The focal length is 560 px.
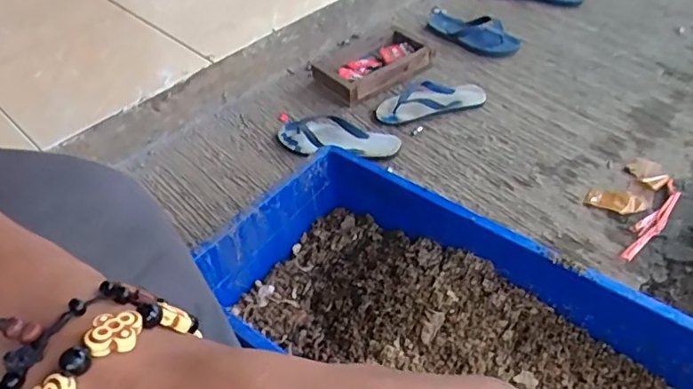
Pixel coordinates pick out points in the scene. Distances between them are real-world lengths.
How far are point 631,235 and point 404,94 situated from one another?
1.761 ft

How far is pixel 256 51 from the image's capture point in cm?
133.1

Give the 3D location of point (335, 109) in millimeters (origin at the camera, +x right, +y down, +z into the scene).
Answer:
(-25, -193, 1271)

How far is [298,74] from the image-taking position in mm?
1364

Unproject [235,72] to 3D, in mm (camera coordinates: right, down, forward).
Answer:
(-259, -286, 1304)

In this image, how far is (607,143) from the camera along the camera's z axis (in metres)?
1.126

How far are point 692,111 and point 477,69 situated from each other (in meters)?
0.474

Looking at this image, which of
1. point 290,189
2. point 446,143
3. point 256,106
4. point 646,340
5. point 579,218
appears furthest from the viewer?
point 256,106

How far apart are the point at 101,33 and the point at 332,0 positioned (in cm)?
60.8

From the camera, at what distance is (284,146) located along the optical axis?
3.897ft

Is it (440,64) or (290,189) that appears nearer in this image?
(290,189)

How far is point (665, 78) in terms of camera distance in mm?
1367

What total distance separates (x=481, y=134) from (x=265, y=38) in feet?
1.831

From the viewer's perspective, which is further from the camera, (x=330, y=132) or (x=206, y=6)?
(x=206, y=6)

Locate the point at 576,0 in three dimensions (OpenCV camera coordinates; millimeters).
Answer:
(627, -530, 1523)

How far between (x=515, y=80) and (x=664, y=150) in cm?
34.4

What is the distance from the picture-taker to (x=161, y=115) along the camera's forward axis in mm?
1217

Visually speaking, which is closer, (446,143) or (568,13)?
(446,143)

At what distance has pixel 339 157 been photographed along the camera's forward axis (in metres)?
0.870

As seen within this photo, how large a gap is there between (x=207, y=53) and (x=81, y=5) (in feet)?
1.779

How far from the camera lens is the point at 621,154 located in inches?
43.79

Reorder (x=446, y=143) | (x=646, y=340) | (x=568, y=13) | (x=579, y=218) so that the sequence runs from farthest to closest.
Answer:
1. (x=568, y=13)
2. (x=446, y=143)
3. (x=579, y=218)
4. (x=646, y=340)

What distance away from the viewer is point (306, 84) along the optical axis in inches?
52.44
